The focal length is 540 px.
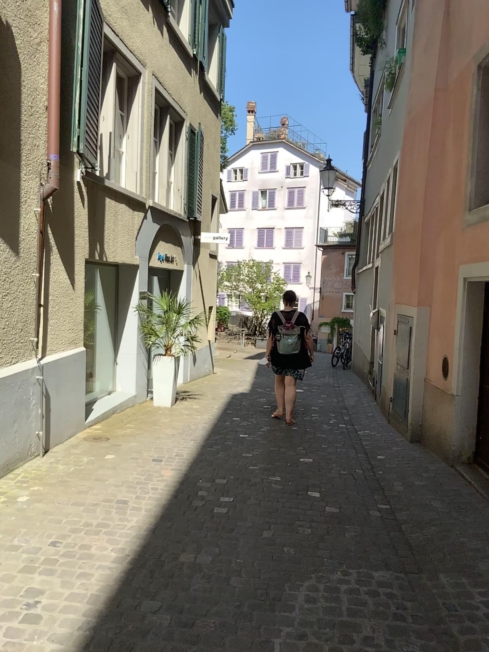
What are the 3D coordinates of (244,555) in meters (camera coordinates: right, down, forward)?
(-0.01, 1.29, 3.05)

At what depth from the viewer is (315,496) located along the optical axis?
13.5 ft

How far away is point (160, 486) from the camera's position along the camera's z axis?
4.12 meters

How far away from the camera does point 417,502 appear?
160 inches

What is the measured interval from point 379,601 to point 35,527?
78.5 inches

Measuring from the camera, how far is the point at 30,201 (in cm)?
445

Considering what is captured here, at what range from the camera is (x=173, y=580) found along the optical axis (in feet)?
8.86

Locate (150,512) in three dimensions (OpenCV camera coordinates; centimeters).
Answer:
(-63, 125, 362)

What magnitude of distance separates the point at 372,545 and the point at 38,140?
4019 mm

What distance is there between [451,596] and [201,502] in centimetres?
177

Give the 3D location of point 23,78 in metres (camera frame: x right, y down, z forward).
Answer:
(-1.73, -1.90, 4.22)

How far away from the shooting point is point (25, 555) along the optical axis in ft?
9.41

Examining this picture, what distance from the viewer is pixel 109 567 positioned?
2.81 m

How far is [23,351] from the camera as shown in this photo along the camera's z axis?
4.41m

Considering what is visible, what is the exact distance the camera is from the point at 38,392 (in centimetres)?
459
